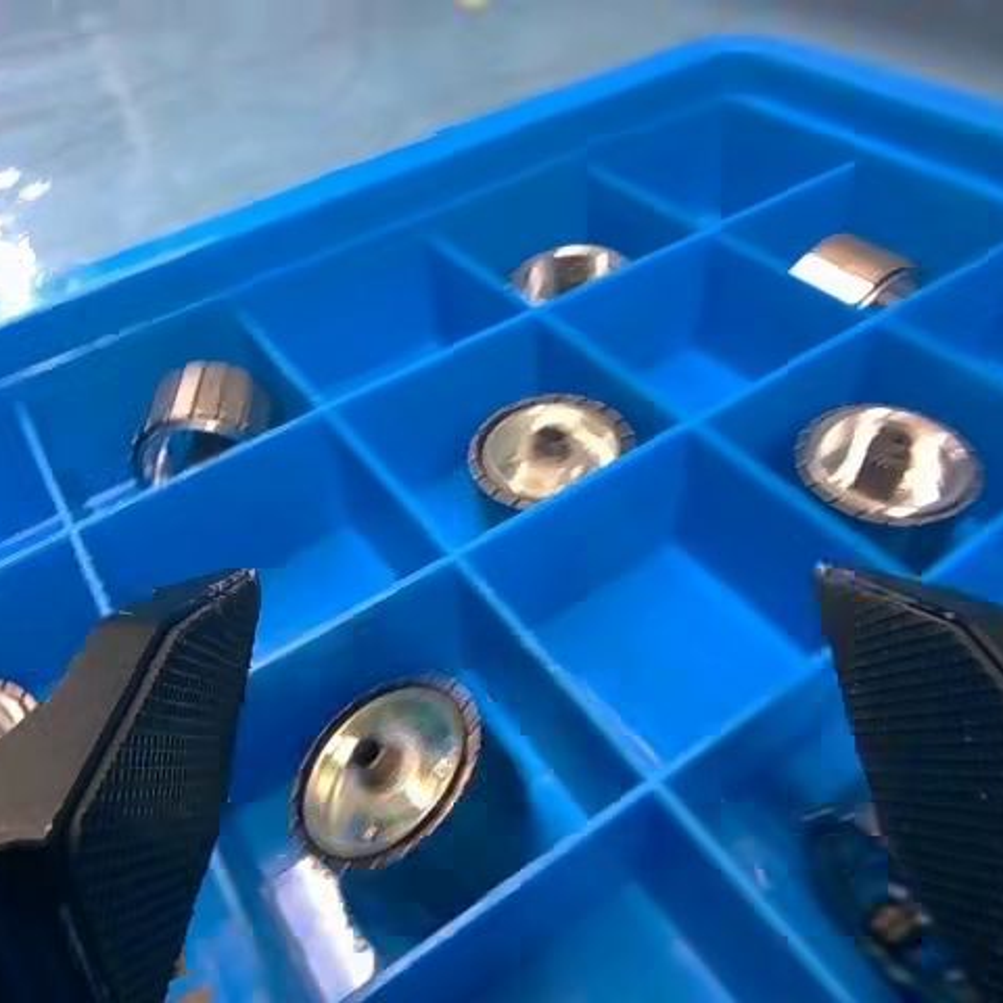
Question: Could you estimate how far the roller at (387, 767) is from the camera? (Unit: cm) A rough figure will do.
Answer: ~13cm

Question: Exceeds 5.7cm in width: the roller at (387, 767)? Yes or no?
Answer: no

